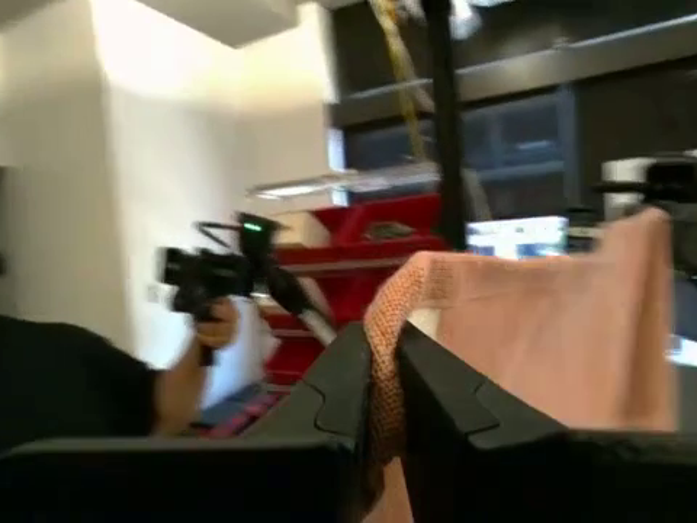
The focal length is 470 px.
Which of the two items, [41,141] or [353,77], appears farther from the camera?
[353,77]

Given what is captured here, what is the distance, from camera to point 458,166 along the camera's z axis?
60.5cm

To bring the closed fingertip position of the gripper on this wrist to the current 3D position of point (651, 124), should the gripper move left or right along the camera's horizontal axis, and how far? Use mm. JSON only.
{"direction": "right", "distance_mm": 1535}

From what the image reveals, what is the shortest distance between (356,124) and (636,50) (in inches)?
61.29

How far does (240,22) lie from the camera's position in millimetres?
2652

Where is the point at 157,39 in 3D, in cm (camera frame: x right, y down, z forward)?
(-101.1, -117.2, 245.0)

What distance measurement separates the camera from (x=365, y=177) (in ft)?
9.53

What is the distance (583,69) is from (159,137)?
89.86 inches

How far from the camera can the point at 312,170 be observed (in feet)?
9.86

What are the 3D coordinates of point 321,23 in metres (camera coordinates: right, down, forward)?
(-0.167, -1.465, 2.888)

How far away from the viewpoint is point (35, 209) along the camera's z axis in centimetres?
242.4

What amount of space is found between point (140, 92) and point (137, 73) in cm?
9.2

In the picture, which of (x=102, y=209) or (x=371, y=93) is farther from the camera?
(x=371, y=93)

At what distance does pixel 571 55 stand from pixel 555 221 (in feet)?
2.89

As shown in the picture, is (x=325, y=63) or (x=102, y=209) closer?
(x=102, y=209)

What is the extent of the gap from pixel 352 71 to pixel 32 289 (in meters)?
2.26

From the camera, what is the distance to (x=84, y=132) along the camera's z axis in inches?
89.40

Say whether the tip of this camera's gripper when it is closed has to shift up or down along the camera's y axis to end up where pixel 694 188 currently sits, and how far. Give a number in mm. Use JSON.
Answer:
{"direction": "up", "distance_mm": 92}

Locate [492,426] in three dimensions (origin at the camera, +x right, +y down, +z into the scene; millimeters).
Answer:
(19, 21, 61)

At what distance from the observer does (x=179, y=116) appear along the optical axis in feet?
8.53

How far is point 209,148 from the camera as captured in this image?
2808mm

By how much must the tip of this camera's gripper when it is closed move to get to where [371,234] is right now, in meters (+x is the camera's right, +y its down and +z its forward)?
(0.123, -0.177, 2.671)

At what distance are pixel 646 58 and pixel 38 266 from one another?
3336mm

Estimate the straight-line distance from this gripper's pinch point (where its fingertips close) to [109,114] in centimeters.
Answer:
251.3

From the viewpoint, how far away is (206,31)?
268.6 cm
